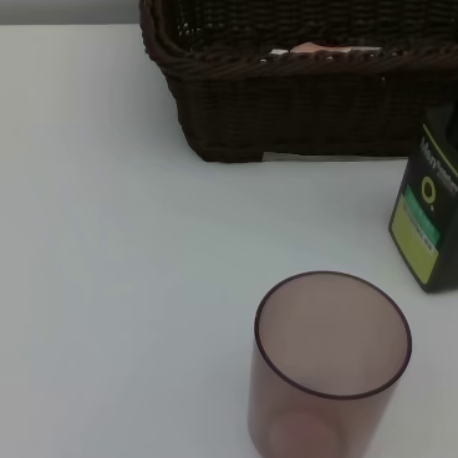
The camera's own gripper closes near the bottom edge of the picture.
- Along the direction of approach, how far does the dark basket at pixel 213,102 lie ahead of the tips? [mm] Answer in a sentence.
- Only counting the approach direction, the dark basket at pixel 213,102 is forward of the fingertip plane by 379 millimetres.
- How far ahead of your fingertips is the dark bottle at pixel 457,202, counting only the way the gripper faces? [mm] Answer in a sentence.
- Counting only the direction the gripper points, the dark bottle at pixel 457,202 is ahead of the jaw tips by 281 millimetres.
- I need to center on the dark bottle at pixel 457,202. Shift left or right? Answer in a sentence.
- Horizontally, the dark bottle at pixel 457,202 is offset from the gripper to the right.
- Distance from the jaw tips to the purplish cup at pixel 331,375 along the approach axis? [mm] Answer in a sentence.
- The remaining forward travel before the fingers are even with the purplish cup at pixel 331,375 is 240 millimetres.
